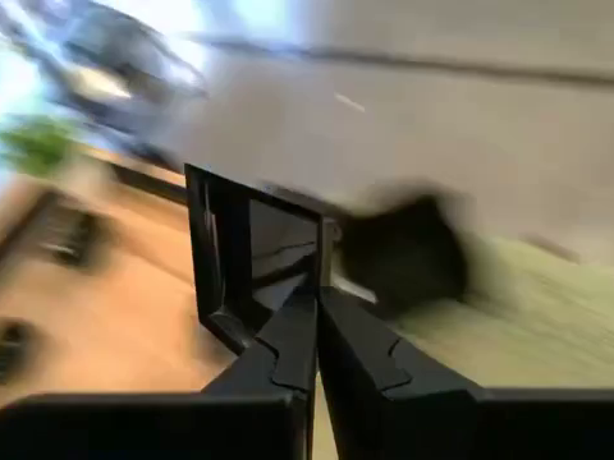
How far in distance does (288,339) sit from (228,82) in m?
2.19

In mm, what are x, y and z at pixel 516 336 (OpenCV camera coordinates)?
(181, 93, 372)

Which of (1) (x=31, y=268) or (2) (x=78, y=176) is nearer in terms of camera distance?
(1) (x=31, y=268)

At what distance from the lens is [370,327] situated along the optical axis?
80mm

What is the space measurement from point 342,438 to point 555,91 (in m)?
1.82

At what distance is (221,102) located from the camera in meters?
2.02

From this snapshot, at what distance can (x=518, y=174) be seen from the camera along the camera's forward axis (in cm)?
142.7

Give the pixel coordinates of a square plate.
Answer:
(246, 261)

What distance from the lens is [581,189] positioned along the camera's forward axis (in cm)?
134.5

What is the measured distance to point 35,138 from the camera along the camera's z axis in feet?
1.88

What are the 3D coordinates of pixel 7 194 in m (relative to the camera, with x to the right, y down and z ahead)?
(-0.494, -0.058, 0.649)

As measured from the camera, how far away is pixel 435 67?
70.23 inches

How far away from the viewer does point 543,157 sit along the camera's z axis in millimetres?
1436

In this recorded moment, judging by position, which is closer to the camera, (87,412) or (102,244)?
(87,412)

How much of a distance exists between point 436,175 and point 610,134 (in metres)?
0.56

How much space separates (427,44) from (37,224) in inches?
69.84

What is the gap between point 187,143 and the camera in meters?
1.93

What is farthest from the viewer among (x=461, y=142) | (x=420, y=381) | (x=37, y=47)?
(x=37, y=47)
